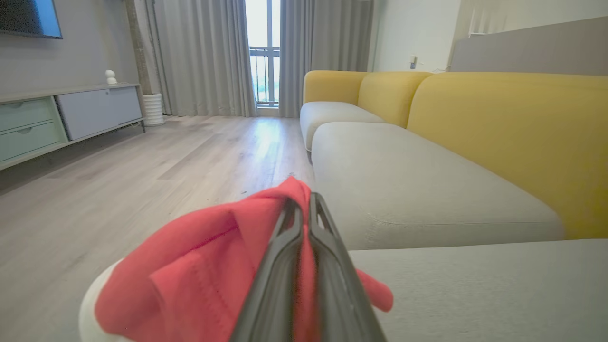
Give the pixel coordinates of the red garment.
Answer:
[190,275]

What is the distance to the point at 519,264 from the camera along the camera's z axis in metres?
0.350

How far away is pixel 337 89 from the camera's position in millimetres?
2539

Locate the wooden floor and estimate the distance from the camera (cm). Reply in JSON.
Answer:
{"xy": [142, 180], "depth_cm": 141.4}

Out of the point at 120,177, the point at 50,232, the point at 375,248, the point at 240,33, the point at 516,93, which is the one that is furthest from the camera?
the point at 240,33

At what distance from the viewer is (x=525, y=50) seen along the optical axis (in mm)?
1020

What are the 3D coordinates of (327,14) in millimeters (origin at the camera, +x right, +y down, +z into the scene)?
(301, -2196, 2987)

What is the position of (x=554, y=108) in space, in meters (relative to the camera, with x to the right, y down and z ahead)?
(0.727, -0.214, 0.635)

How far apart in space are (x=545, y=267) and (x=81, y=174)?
2.164 meters

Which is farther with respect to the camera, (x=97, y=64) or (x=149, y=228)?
(x=97, y=64)

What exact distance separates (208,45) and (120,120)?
167.1 cm

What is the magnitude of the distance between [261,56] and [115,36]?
169.3cm

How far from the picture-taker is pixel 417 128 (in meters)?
1.389

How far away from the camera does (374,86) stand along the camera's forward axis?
2080mm

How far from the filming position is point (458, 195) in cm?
59.1

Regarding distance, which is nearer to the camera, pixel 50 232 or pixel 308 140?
pixel 50 232

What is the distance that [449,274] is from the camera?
33.0 cm

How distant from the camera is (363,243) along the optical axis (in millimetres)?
542

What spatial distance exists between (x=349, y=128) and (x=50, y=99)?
1.900m
